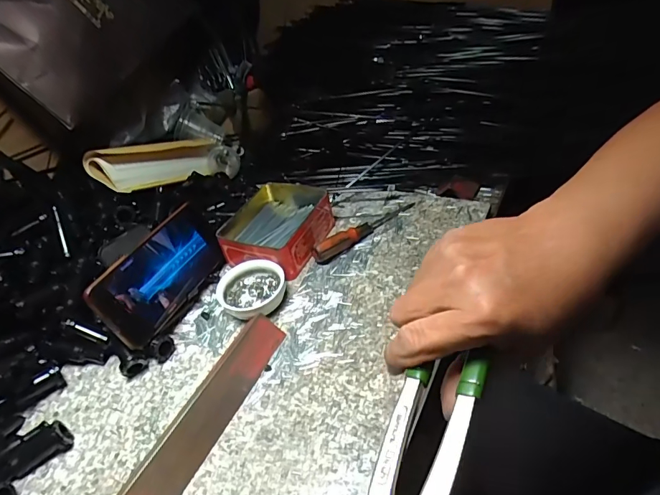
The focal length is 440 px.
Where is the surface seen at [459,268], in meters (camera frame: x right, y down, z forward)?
(0.066, 0.011, 0.220)

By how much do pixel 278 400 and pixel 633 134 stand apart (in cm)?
34.0

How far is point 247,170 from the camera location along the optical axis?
675mm

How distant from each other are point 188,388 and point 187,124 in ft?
1.658

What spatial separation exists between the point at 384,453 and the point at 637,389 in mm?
1203

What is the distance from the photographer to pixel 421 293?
23.5 cm

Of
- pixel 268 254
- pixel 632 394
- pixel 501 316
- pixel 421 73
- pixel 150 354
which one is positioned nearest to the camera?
pixel 501 316

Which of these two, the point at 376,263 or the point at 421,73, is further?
the point at 421,73

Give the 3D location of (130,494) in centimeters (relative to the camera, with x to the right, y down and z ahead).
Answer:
(-14.5, 18.0, 31.6)

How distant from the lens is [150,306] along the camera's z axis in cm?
44.4

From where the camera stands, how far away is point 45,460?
1.244 feet

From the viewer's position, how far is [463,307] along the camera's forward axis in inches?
8.41

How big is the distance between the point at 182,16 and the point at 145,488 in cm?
70.2

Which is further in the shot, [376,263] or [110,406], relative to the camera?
[376,263]

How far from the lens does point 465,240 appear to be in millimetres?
238

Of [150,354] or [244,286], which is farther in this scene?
[244,286]

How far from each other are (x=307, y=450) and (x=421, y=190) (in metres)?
0.390

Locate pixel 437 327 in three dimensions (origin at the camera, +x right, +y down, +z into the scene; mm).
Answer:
(54, 40, 218)

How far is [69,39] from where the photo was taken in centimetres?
55.4

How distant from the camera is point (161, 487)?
32.9cm

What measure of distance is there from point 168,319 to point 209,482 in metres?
0.179

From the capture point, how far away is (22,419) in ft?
1.356

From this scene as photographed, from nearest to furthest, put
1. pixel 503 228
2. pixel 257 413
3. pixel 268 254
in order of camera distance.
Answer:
pixel 503 228, pixel 257 413, pixel 268 254
